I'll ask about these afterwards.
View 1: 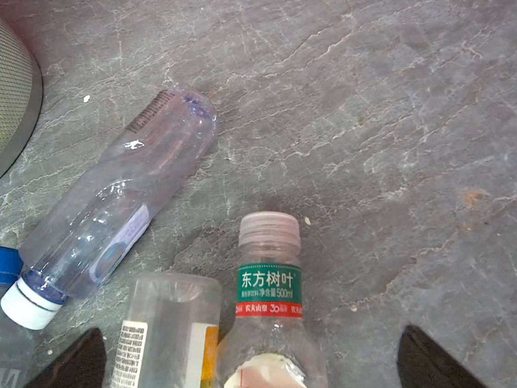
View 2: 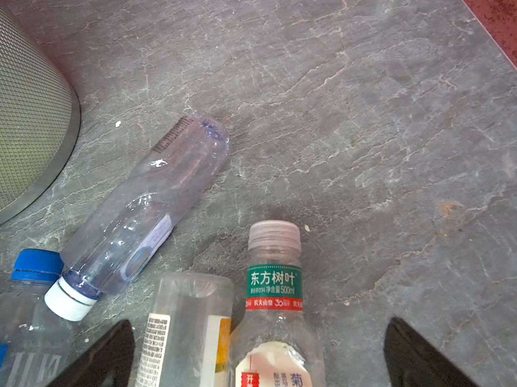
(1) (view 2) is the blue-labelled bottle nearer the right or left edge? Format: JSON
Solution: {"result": "left"}
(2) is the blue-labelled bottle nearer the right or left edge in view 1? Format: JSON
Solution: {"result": "left"}
